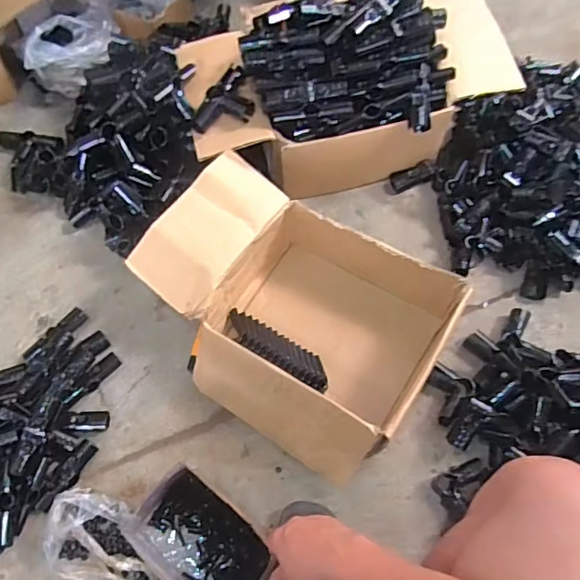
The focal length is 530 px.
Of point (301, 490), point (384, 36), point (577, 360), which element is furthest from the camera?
point (384, 36)

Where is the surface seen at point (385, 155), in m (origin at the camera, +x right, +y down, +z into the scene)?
(0.171, -0.238, 1.053)

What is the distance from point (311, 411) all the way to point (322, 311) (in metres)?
0.242

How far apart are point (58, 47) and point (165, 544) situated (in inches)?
38.89

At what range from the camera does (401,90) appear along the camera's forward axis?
990mm

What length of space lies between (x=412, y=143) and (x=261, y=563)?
77.9 centimetres

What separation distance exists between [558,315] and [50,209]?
960mm

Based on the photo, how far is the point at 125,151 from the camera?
39.41 inches

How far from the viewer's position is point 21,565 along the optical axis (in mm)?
750

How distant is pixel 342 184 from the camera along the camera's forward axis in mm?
1063

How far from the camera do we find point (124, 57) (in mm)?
1055

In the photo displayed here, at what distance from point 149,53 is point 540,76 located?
0.788 meters

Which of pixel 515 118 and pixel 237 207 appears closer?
pixel 237 207

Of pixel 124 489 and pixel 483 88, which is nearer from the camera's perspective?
pixel 124 489

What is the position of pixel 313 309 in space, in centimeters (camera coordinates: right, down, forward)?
(3.8, 4.1, 97.0)

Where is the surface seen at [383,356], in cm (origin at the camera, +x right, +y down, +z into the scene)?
(15.3, 11.7, 90.4)

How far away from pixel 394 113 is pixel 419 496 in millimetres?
649

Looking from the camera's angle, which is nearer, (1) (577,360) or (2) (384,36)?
(1) (577,360)

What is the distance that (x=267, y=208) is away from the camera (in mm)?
894

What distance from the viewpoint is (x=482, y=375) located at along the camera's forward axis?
2.948 ft

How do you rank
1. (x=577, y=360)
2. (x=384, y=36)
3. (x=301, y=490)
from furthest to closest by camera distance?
1. (x=384, y=36)
2. (x=577, y=360)
3. (x=301, y=490)

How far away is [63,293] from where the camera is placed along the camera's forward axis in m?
0.969

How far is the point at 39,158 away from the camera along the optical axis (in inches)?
40.22
